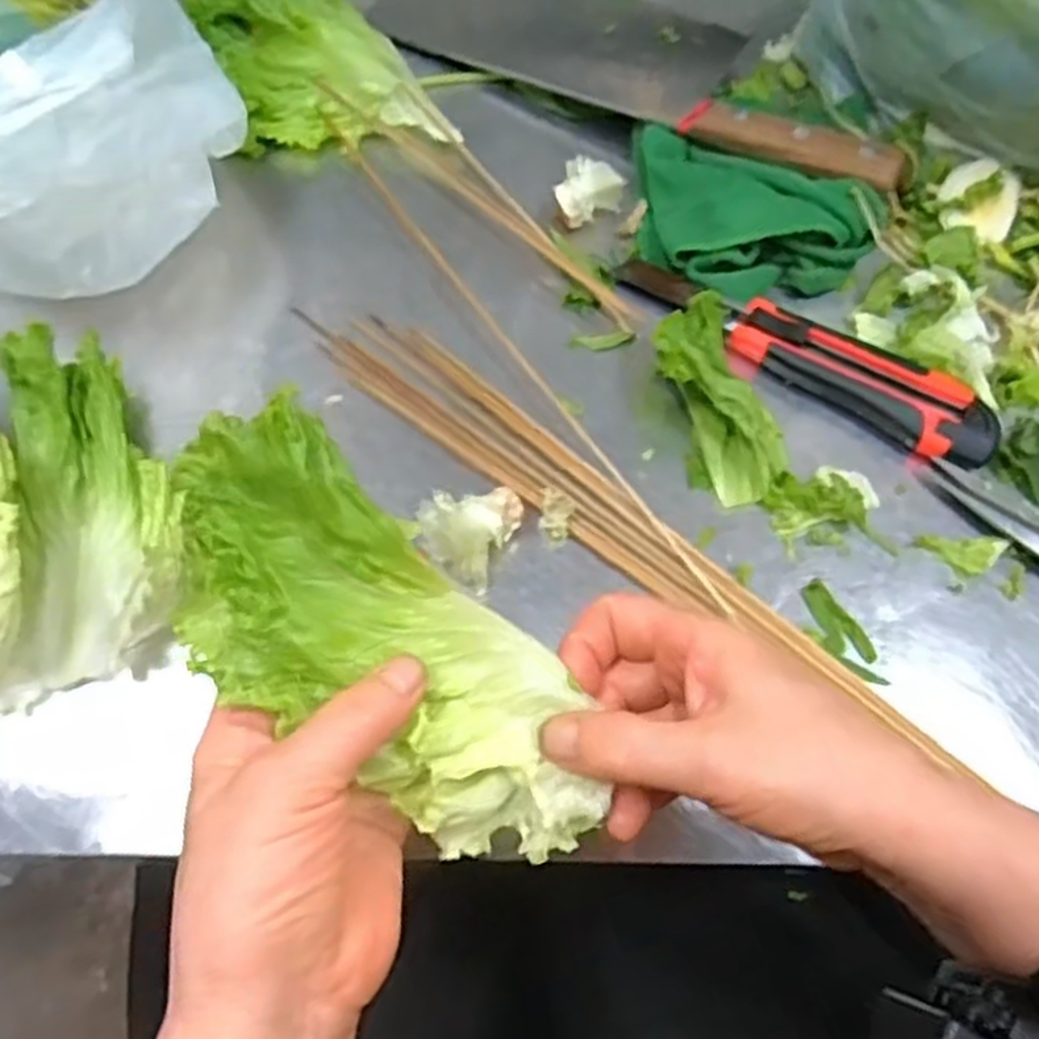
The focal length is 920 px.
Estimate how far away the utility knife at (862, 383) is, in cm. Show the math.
Opposite edges: (726, 327), (998, 442)
Physical span across the view: about 15.4 cm
Span in the image = sqrt((998 - 726)^2 + (442 - 327)^2) = 295 px
Depth = focal length * physical span / span in the image = 920 * 15.4 / 295 = 48.0 cm
